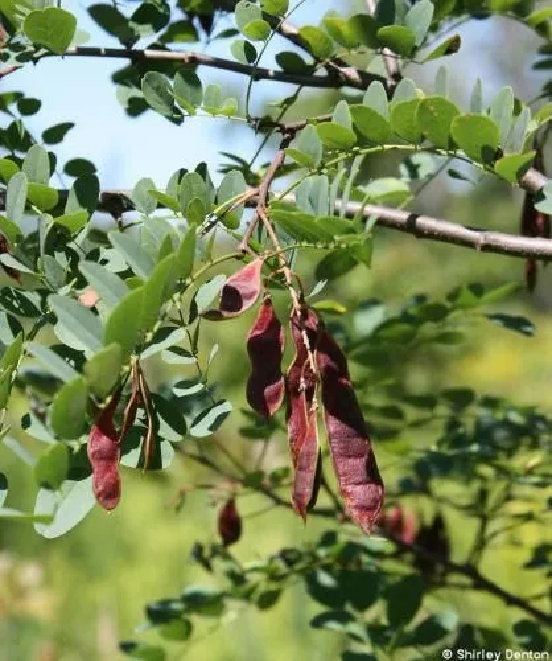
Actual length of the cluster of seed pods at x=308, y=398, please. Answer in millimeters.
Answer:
108
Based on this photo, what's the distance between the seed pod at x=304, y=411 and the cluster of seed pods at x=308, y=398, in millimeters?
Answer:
5
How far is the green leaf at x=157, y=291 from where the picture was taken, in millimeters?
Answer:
552
